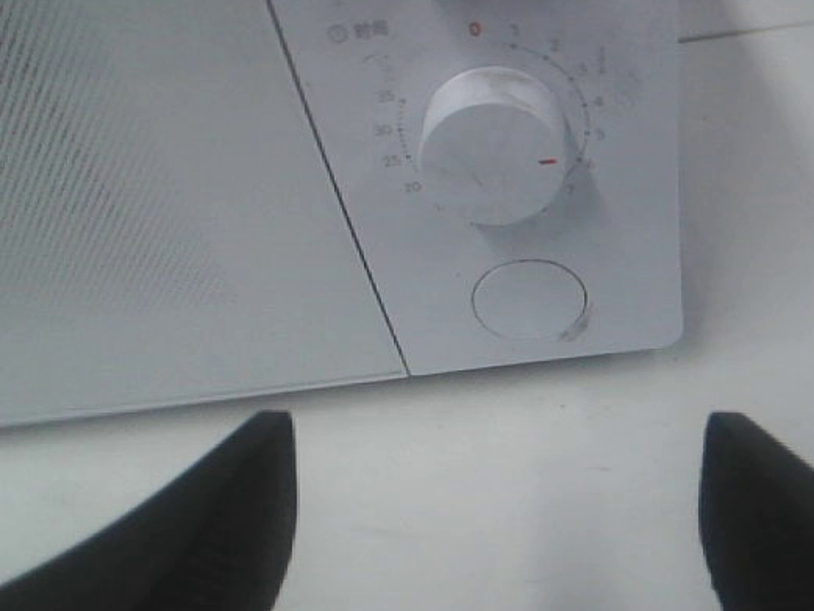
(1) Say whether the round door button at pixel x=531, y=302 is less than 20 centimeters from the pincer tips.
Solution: Yes.
